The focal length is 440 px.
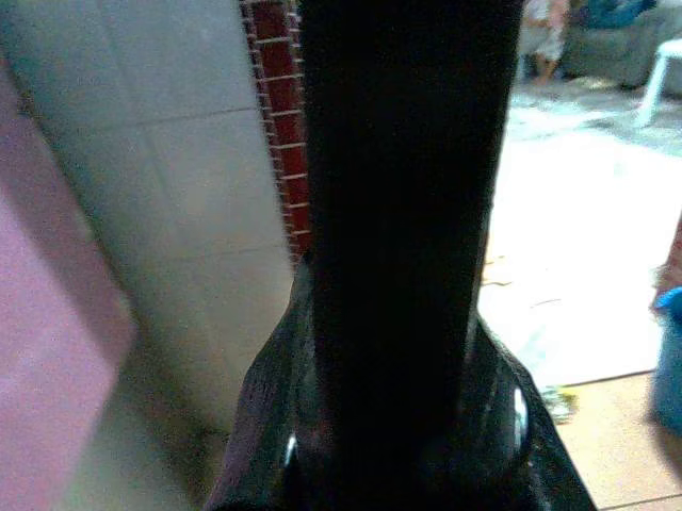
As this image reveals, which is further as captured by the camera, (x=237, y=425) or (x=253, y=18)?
(x=253, y=18)

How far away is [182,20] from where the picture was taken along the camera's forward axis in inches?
23.42

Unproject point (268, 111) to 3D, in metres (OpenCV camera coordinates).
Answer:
(-0.113, -0.220, 0.663)

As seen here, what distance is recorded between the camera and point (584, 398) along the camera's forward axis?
40.62 inches

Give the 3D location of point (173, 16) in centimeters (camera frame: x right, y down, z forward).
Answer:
(-23.1, -32.7, 59.1)

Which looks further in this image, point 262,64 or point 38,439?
point 262,64

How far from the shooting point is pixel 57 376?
1.650 feet

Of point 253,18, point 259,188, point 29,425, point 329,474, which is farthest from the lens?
point 259,188

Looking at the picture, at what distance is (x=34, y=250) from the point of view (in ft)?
1.661

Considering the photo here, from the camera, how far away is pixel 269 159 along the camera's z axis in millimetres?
708

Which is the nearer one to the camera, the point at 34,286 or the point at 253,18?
the point at 34,286

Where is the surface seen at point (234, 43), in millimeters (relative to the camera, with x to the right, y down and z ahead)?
(-151, -300, 612)

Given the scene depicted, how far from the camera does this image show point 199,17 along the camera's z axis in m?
0.593

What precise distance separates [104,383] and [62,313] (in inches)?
4.80

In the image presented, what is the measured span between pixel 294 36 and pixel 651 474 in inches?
41.62

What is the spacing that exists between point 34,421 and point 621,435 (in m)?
1.078

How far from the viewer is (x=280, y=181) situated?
72.8 cm

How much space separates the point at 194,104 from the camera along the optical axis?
65.8 centimetres

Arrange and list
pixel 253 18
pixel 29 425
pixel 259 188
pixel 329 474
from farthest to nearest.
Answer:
pixel 259 188, pixel 253 18, pixel 29 425, pixel 329 474

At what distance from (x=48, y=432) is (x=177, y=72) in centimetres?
49.4

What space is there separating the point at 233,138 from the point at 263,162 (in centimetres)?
5.9

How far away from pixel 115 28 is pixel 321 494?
0.711 metres

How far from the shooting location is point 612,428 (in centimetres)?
96.1
